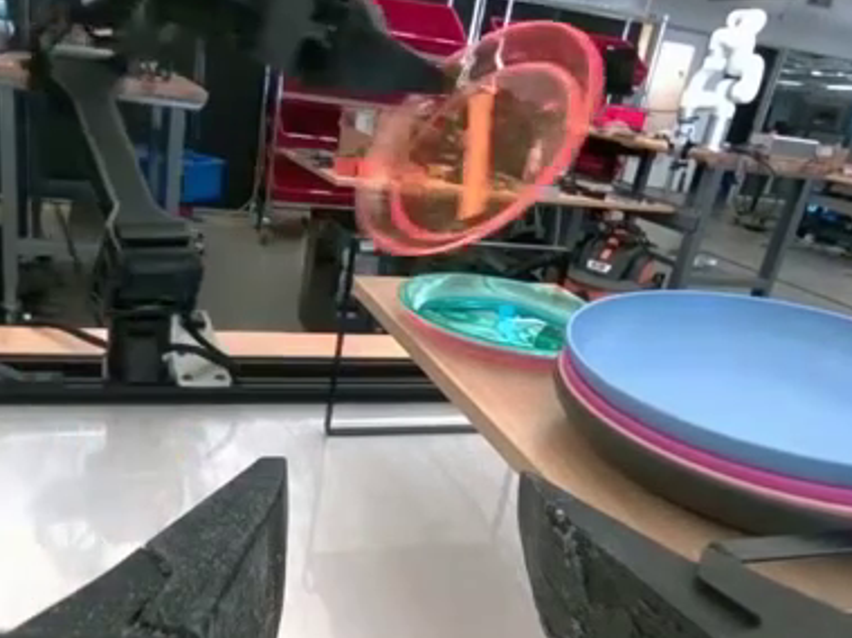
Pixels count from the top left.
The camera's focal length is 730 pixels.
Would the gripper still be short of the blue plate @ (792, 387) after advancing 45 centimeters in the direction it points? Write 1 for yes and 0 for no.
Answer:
0
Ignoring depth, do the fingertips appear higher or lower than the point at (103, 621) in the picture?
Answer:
higher
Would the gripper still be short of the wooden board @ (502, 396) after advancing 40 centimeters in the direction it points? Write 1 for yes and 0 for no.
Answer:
0
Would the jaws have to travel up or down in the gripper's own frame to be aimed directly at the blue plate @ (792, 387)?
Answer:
down
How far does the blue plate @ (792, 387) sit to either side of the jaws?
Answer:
23.1 centimeters right
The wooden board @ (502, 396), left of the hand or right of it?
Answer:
right
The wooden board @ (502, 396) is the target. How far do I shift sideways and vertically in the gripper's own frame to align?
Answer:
8.8 centimeters right; 10.6 centimeters down
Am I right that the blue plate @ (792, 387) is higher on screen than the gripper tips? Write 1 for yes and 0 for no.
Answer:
1
